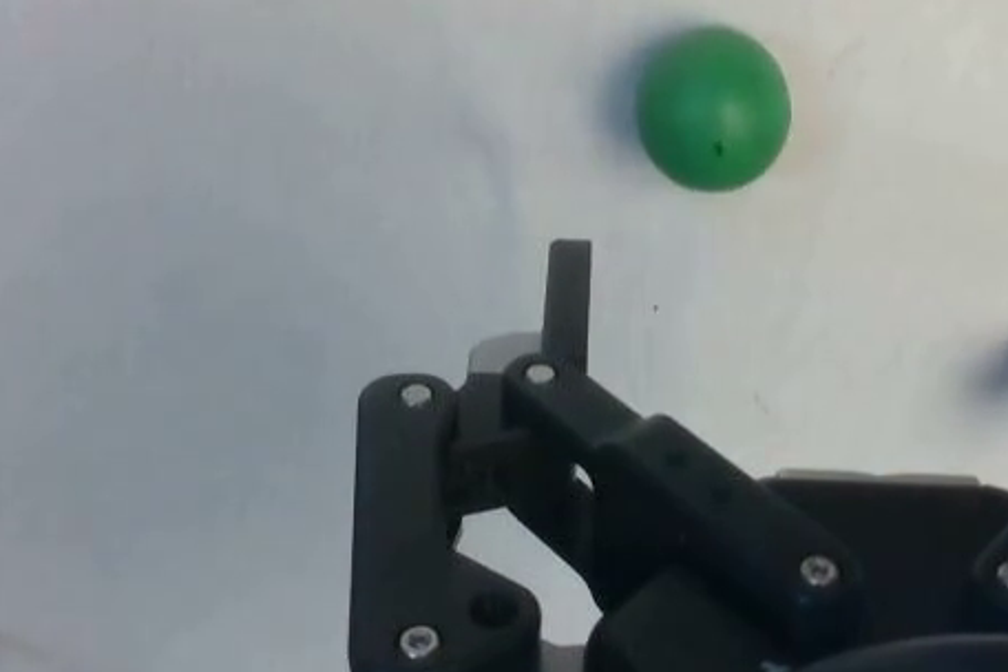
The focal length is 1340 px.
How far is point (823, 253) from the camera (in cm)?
43.7
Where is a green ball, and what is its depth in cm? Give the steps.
Position in the image: (715, 109)
Edges: (712, 25), (712, 191)
Span in the image = 191 - 25 = 166 px
True span ≈ 4.4 cm
Distance from the camera = focal length × true span / span in the image = 1340 × 4.4 / 166 = 35.5 cm
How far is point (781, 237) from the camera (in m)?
0.433
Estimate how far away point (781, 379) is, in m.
0.471
